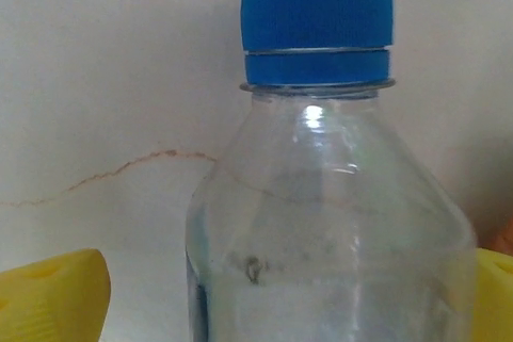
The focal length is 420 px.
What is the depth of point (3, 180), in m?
0.101
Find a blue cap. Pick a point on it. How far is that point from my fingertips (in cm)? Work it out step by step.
Where the fingertips would meet: pixel (276, 270), depth ≈ 9.4 cm
Blue cap: pixel (315, 18), depth ≈ 7.4 cm
Forward = object depth − fingertip depth = 7.4 − 9.4 = -2.0 cm
Right of the fingertips ≈ 0.6 cm
Down from the fingertips ≈ -5.2 cm
Total distance = √(forward² + right² + down²) = √((-2.0)² + 0.6² + (-5.2)²) = 5.6 cm
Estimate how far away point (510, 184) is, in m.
0.140
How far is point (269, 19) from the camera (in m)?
0.077
